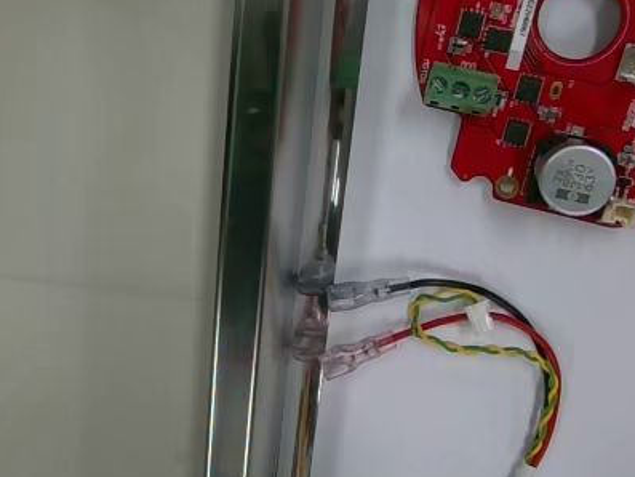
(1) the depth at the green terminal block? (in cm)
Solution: 15.3
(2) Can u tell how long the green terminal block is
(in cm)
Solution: 1.6
